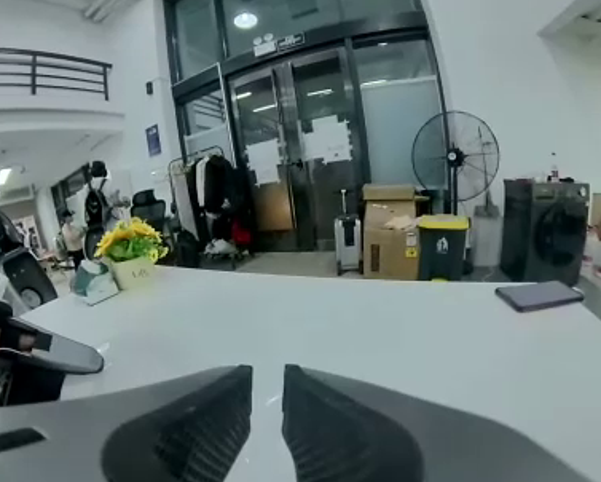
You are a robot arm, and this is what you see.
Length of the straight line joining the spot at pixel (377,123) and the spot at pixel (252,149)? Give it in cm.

159.7 cm

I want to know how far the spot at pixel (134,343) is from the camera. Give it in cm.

32.7 cm

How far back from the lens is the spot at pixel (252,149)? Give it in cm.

308.6 cm

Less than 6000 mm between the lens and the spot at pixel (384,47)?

yep

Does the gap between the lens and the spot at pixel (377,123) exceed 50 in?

yep

